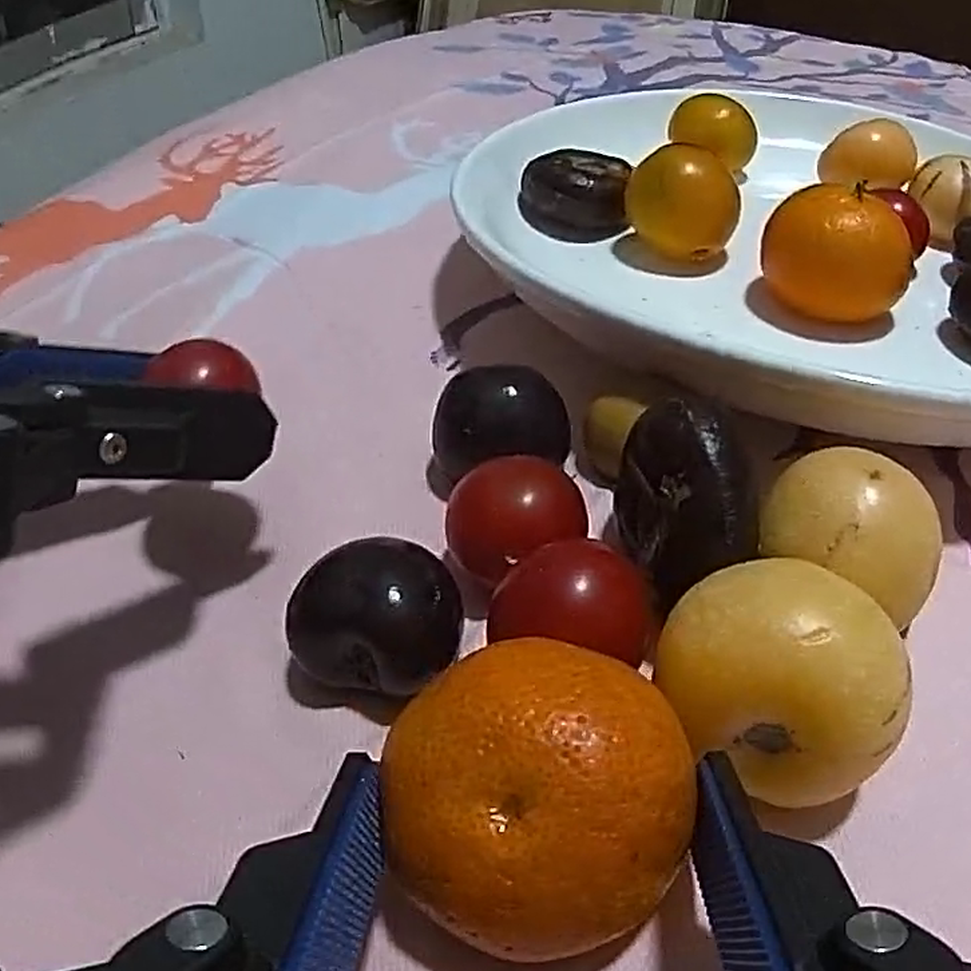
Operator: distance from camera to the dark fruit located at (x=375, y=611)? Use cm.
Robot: roughly 14.2 cm
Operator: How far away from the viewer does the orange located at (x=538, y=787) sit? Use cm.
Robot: roughly 10.3 cm
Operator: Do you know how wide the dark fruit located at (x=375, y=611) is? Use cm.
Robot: roughly 3.3 cm
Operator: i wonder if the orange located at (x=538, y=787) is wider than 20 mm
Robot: yes
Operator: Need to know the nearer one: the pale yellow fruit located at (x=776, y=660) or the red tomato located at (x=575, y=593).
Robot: the pale yellow fruit
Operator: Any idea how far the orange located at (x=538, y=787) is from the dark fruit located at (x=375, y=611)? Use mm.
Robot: roughly 53 mm
